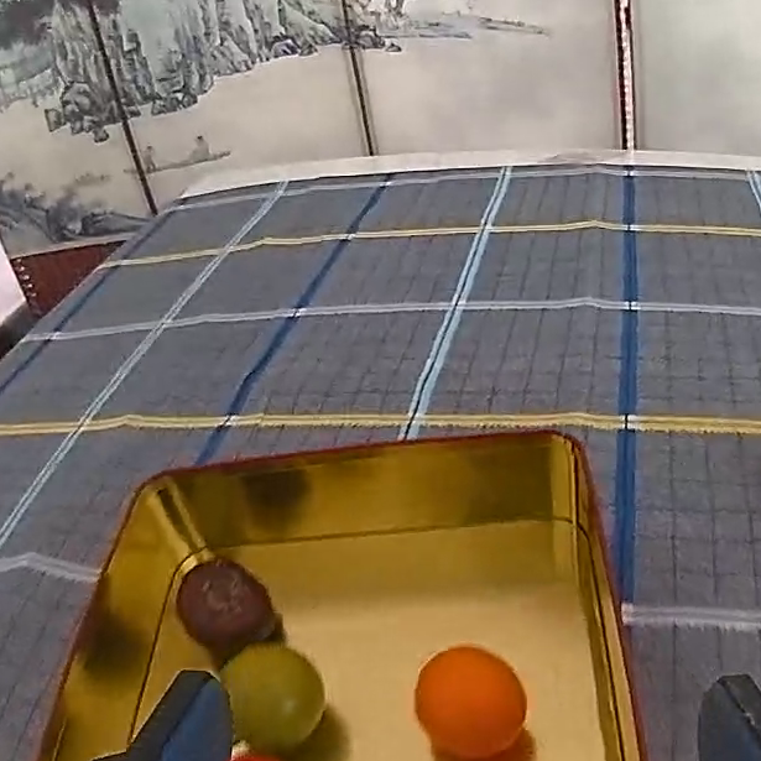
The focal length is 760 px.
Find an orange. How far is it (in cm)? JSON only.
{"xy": [472, 700], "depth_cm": 22.3}
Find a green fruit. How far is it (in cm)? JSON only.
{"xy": [276, 697], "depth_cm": 23.0}
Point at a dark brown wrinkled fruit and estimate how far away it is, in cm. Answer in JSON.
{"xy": [224, 601], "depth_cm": 26.7}
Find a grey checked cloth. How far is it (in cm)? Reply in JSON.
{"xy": [707, 311], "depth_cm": 41.4}
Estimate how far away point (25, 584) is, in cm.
31.9
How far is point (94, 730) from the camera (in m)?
0.23
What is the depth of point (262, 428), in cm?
38.2
